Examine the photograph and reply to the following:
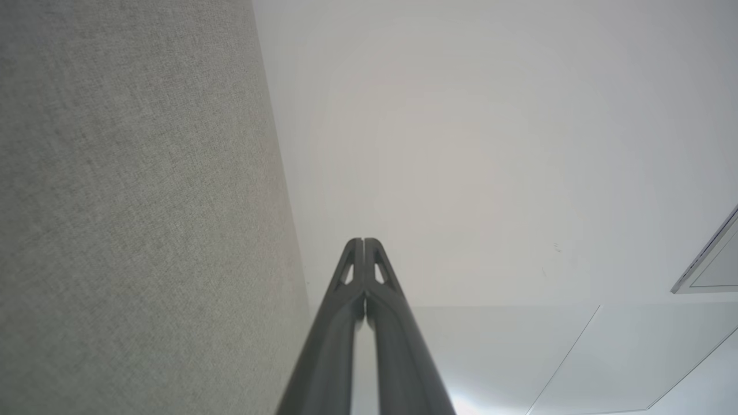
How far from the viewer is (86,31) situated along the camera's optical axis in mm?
126

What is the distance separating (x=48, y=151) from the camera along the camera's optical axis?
114 millimetres

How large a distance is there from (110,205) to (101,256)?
26mm

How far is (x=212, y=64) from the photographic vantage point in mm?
229

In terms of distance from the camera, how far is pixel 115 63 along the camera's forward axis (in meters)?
0.142

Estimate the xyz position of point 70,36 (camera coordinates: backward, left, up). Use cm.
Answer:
(-11.9, 13.3, 7.4)

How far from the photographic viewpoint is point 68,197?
12.3cm

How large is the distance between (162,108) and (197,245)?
0.319 ft

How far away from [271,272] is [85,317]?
216 millimetres

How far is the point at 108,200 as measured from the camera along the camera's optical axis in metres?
0.142

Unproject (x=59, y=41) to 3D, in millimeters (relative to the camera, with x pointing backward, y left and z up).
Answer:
(-114, 134, 70)

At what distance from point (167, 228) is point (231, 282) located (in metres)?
0.091

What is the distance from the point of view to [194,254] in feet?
0.672

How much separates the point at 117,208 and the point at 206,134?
9.2cm

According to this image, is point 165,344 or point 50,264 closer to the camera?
point 50,264

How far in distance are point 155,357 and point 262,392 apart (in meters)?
0.191

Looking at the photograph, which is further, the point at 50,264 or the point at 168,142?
the point at 168,142

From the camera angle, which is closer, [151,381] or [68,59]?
[68,59]

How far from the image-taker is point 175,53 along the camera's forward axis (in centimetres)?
18.6

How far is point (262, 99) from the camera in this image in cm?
34.4

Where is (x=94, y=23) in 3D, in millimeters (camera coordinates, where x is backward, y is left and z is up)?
(-130, 132, 86)
